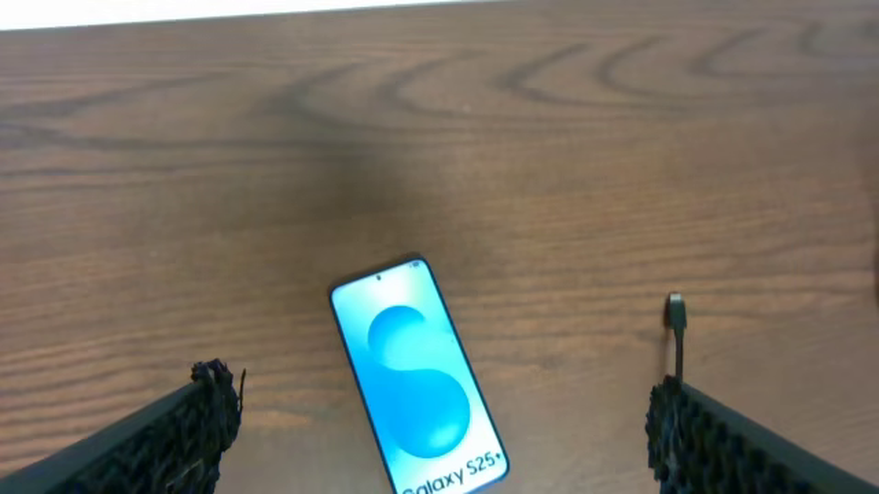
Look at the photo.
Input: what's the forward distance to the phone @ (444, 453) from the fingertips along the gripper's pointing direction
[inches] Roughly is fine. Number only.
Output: 5
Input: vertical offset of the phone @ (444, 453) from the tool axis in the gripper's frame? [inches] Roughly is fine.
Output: down 7
